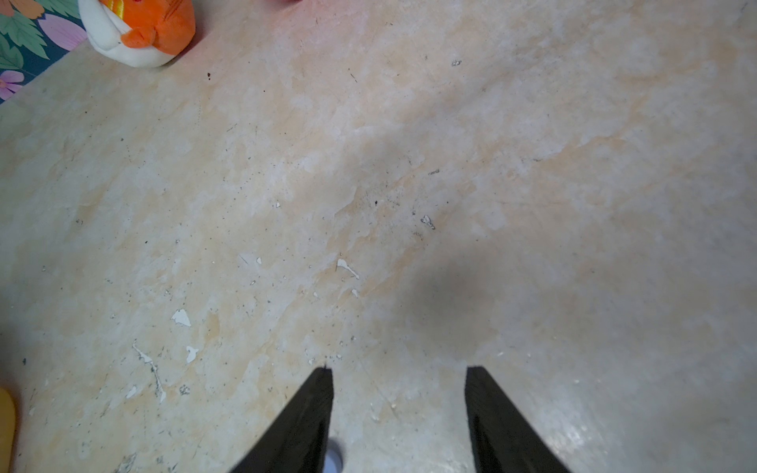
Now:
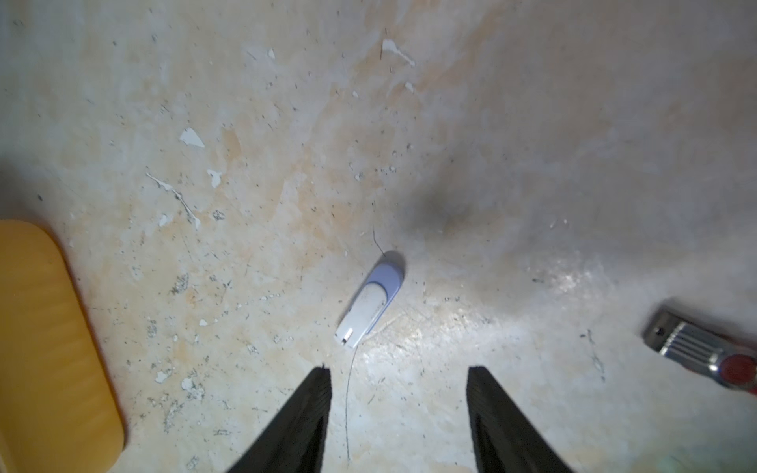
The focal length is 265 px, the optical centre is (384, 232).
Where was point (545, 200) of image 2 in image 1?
[461, 394]
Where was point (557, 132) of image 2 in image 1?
[462, 337]
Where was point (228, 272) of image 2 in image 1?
[178, 453]
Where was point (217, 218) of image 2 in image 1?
[182, 392]
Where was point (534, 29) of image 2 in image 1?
[436, 263]
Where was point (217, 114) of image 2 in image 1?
[207, 300]
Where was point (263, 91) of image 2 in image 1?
[247, 286]
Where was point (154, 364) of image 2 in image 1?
out of view
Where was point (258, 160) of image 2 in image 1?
[232, 340]
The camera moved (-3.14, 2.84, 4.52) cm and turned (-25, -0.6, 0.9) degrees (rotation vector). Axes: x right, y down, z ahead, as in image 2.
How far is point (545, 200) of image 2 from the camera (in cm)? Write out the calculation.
Same point in image 1: (461, 394)
Lens distortion: small, but non-square pixels can throw off triangulation
Depth by eye ≈ 12.8 cm
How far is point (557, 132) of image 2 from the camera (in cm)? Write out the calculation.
Same point in image 1: (462, 337)
Lens distortion: small
With the camera's turn undone = (462, 337) rotated by (25, 0.6, -0.9) degrees = (460, 215)
Disparity in x = 460 − 557 = -97 px
Pixels from centre = 460 − 384 = 76 px
Depth = (focal length × move right − pixels from centre × move ahead) / disparity = (265 × (-3.14) − 76 × 4.52) / (-97) = (-832.1 − 343.52) / (-97) = -1175.62 / (-97) = 12.1 cm
